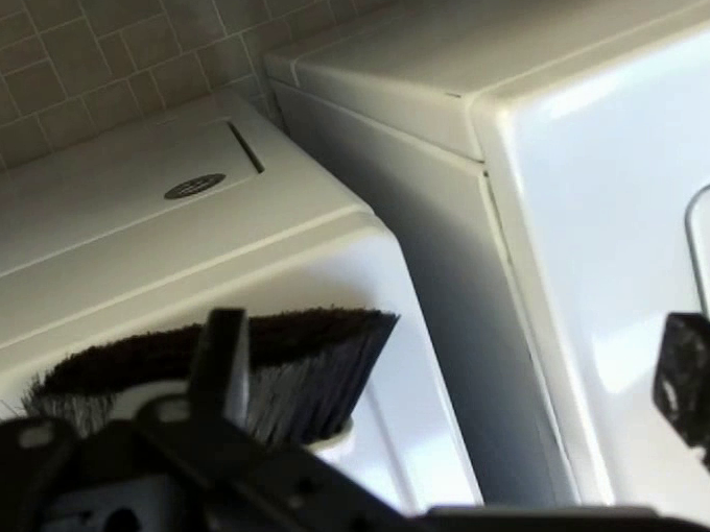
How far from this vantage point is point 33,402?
32.6 cm

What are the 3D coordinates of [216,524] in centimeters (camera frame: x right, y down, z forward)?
(-1.8, 3.3, 9.6)

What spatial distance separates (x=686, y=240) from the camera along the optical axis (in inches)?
16.21

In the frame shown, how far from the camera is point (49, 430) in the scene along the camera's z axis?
0.347 ft

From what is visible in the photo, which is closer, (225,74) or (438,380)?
(438,380)

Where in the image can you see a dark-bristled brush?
(325, 377)

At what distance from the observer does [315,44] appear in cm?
104.4

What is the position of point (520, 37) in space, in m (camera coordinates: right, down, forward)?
(0.106, -0.149, 0.501)

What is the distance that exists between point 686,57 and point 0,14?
1.07m

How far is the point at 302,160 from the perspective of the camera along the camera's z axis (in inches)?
21.81

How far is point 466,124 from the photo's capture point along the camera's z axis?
1.330ft

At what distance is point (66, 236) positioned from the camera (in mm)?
577

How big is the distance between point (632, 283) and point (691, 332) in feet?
0.89

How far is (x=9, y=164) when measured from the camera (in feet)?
3.93

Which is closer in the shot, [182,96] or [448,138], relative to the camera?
[448,138]

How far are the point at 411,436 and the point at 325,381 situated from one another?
0.08 m

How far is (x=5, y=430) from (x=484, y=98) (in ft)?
1.07

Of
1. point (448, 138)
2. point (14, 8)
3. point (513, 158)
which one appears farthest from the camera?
point (14, 8)
